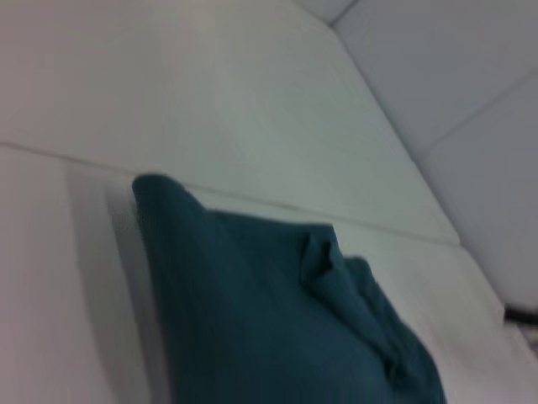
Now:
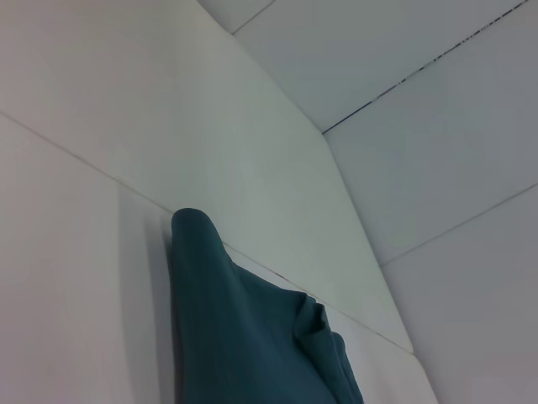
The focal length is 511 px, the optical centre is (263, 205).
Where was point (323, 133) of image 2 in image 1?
[330, 25]
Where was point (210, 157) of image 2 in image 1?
[182, 93]
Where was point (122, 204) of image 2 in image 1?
[68, 180]
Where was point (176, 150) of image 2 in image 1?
[135, 96]
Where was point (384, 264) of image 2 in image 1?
[416, 157]
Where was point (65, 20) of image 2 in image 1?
out of view
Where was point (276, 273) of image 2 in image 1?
[280, 205]
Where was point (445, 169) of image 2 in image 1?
[470, 36]
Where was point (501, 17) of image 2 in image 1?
out of view
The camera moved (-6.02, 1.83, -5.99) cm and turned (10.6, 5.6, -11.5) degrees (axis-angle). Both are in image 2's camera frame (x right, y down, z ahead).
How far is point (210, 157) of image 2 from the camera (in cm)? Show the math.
In image 1: (182, 93)
Lens distortion: small
With the camera's turn undone = (182, 93) rotated by (-10.6, -5.6, 11.5) degrees = (147, 169)
Shift in x = 147 - 210 = -63 px
Pixels from centre = 147 - 263 = -116 px
Depth = (focal length * move right - pixels from centre * move ahead) / shift = (511 * (-6.02) - (-116) * (-5.99)) / (-63) = (-3076.22 - 694.84) / (-63) = -3771.06 / (-63) = 59.9 cm
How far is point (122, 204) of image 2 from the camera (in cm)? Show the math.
In image 1: (68, 180)
Lens distortion: small
With the camera's turn undone = (68, 180) rotated by (-10.6, -5.6, 11.5) degrees = (8, 230)
Shift in x = 8 - 122 = -114 px
Pixels from centre = 8 - 263 = -255 px
Depth = (focal length * move right - pixels from centre * move ahead) / shift = (511 * (-6.02) - (-255) * (-5.99)) / (-114) = (-3076.22 - 1527.45) / (-114) = -4603.67 / (-114) = 40.4 cm
